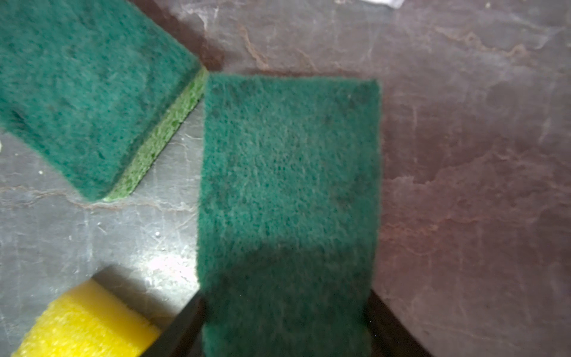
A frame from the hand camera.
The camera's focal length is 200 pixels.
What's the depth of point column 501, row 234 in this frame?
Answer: About 9.7cm
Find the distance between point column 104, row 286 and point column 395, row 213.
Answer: About 14.7cm
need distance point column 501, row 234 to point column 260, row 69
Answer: About 13.9cm
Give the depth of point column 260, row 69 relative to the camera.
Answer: About 9.9cm
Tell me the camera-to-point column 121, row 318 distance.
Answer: About 9.0cm
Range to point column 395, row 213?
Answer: About 9.8cm
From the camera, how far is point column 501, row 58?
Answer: About 9.7cm
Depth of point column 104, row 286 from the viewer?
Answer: About 9.9cm
